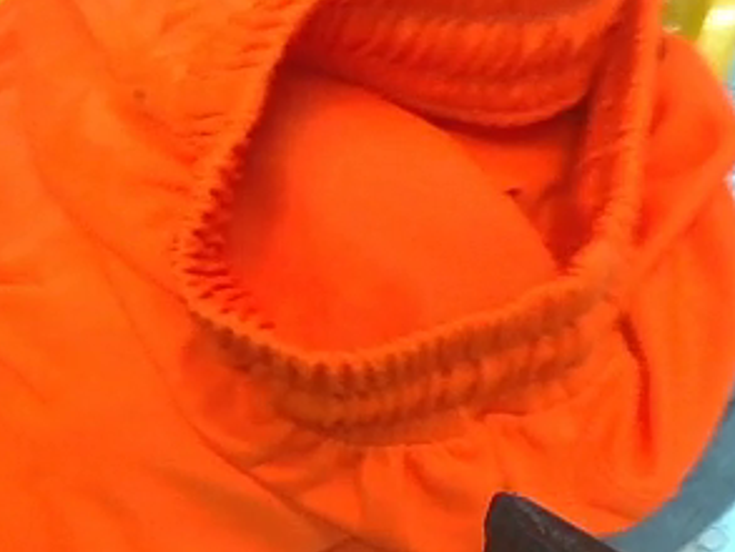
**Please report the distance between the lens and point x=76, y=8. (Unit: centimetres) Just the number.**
28.5

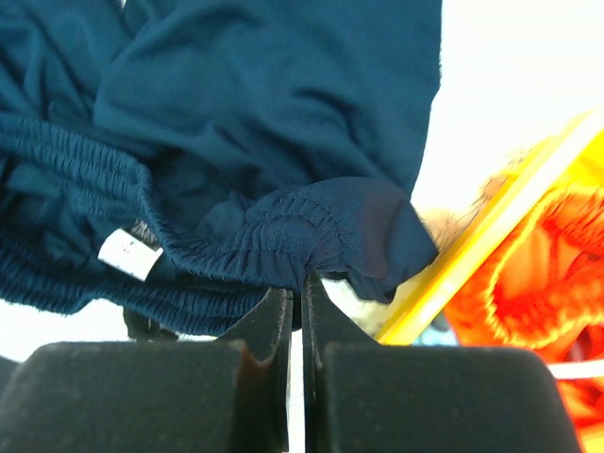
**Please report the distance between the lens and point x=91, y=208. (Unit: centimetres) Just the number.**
23.9

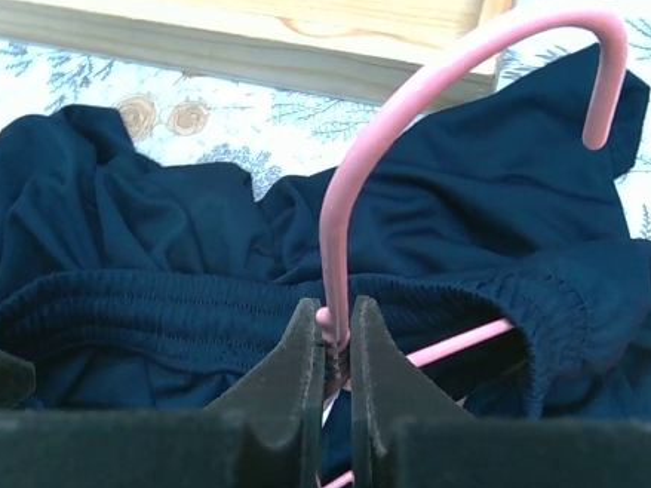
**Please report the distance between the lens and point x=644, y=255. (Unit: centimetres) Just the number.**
25.5

